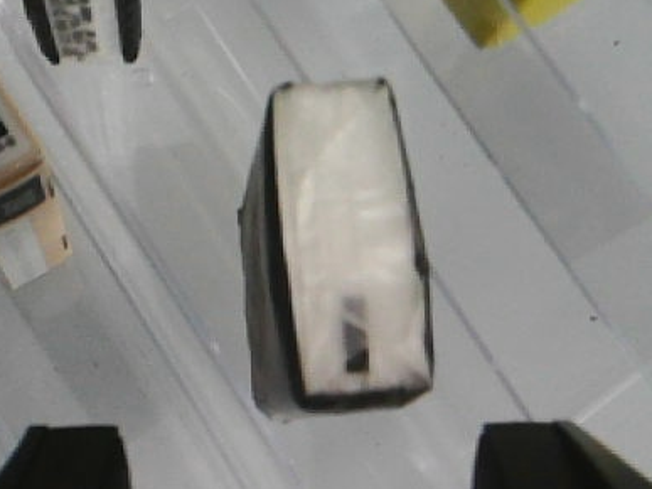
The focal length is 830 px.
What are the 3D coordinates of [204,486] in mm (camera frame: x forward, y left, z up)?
(264, 39, -78)

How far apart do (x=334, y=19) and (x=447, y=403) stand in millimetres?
150

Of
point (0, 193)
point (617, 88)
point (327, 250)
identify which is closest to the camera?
point (327, 250)

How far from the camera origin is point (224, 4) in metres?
0.311

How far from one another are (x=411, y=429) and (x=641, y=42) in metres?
0.188

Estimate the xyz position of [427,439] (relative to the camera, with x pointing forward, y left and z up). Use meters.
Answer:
(0.285, -0.035, -0.067)

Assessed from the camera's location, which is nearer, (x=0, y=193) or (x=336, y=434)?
(x=0, y=193)

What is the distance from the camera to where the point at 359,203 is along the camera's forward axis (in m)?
0.136

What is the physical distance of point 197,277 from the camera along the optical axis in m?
0.281

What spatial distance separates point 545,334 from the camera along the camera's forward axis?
0.306 m

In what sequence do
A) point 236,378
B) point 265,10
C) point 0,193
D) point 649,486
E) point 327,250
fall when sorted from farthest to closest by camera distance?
1. point 265,10
2. point 236,378
3. point 0,193
4. point 327,250
5. point 649,486

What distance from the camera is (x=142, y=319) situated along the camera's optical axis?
27.3cm

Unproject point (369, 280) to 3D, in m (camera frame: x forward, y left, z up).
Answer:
(0.134, -0.007, -0.006)

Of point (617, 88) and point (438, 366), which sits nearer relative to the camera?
point (438, 366)

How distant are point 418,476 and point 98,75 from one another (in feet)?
0.583

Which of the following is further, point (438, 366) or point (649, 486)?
point (438, 366)

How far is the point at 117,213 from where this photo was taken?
28.0 centimetres

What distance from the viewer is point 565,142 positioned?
0.158m

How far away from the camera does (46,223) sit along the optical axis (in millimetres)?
226

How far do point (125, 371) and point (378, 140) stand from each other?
159mm

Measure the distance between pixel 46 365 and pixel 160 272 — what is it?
47 mm

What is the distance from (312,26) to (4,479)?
24.9cm

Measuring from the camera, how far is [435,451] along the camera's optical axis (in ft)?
0.935
